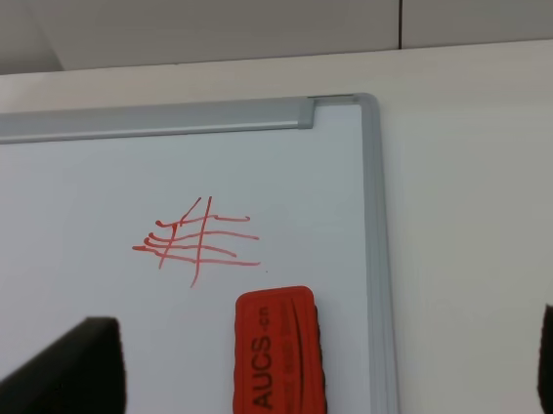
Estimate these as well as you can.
How far across, left or right, is the grid from the jaws? I need it in mm.
Answer:
left: 89 mm
How far across, left or right, is the eraser from the jaws? I need it in mm.
Answer:
left: 22 mm
how far away is the eraser from the camera in this shot
I need it in mm.
Answer:
394 mm
By how much should the gripper move forward to bring its tips level with the grid? I need it in mm.
Answer:
353 mm
Looking at this wrist-camera photo, should the end effector go up or down to be pointed right at the eraser?
Answer:
down
